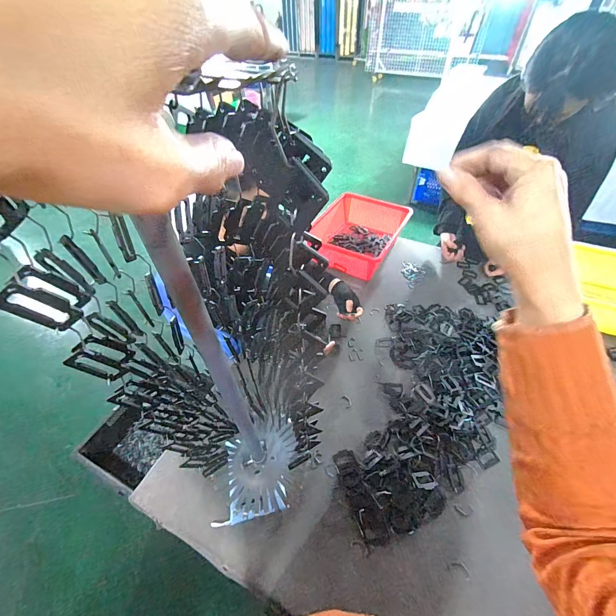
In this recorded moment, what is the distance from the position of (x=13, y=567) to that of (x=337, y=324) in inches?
57.56

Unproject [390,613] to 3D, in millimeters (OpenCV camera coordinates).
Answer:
(149, 548, 548)

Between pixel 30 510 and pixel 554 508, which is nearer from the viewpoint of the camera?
pixel 554 508

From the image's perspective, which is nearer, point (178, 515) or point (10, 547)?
point (178, 515)

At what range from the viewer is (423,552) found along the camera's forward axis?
602 millimetres

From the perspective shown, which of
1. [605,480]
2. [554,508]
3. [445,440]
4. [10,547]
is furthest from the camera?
[10,547]

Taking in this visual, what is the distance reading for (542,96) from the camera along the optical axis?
0.723 meters

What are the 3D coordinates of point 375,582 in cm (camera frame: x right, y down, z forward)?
(12.7, 51.6, 57.5)

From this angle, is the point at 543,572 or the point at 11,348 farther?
the point at 11,348

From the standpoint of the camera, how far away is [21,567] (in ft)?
3.661

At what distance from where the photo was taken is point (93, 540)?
3.928 ft

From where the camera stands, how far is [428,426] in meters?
0.746

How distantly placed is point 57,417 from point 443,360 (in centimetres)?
175.4

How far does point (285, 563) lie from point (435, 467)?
369mm

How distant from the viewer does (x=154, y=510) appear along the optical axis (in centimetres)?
66.7

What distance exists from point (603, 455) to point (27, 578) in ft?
5.661

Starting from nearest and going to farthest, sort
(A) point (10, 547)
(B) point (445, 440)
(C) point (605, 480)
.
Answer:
(C) point (605, 480) → (B) point (445, 440) → (A) point (10, 547)

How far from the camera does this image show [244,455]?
0.664 m

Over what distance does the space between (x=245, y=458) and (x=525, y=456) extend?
0.546 metres

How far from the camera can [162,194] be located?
0.083 metres

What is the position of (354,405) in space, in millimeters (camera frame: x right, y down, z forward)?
(124, 259, 813)

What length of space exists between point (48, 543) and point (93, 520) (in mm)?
147

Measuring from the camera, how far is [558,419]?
8.85 inches
